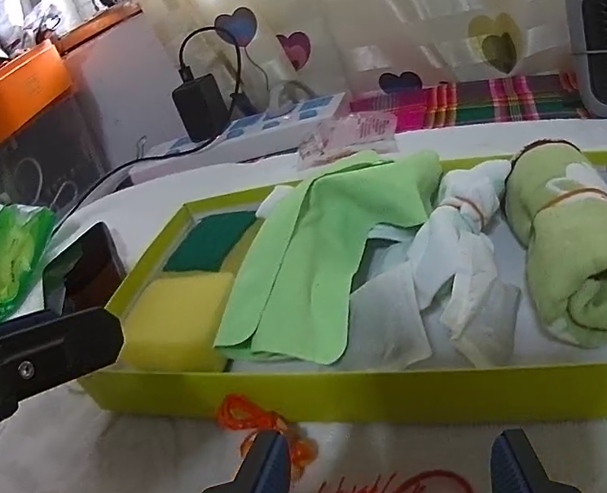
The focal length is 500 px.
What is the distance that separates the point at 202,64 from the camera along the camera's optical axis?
540mm

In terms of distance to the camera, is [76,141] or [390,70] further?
[76,141]

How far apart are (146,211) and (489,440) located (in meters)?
0.369

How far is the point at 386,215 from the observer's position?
239mm

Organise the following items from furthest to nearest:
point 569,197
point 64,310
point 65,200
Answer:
point 65,200 → point 64,310 → point 569,197

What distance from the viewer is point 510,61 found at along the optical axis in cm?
48.0

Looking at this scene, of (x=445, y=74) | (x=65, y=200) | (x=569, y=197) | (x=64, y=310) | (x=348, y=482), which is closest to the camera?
(x=348, y=482)

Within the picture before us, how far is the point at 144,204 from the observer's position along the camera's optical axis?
462mm

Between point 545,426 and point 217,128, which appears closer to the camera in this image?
point 545,426

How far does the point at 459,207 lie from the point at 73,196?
0.581 meters

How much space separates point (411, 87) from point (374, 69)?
45 mm

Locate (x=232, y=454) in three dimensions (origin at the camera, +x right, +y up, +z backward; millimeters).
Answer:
(-32, -87, -200)

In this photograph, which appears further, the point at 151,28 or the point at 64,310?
the point at 151,28

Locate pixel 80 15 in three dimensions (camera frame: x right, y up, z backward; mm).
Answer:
(-348, 356, -653)

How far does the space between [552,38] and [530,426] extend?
1.443 feet

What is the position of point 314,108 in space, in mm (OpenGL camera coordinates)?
(9, 142, -507)

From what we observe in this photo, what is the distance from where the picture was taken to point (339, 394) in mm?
176

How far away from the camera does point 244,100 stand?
1.878 ft

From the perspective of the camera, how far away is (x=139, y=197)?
0.479m

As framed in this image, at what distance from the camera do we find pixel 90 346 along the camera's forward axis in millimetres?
142

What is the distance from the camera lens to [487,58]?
0.488 metres

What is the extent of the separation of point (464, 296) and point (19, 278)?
410 mm

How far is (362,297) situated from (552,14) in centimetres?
40.6
